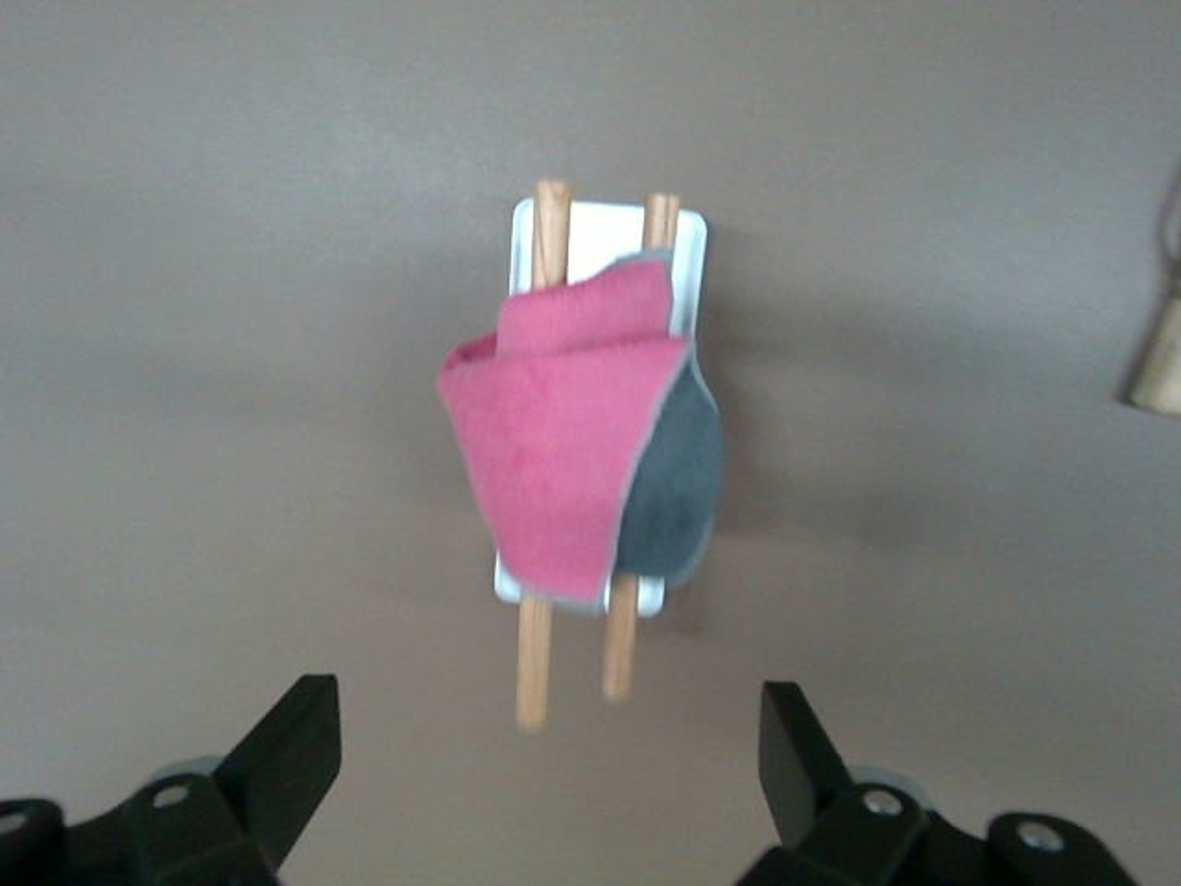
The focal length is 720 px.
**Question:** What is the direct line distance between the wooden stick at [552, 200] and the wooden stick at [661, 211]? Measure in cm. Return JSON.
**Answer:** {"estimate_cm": 5.0}

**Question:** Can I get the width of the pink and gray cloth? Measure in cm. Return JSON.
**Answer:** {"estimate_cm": 11.8}

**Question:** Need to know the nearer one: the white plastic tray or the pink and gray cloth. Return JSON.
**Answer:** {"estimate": "pink and gray cloth"}

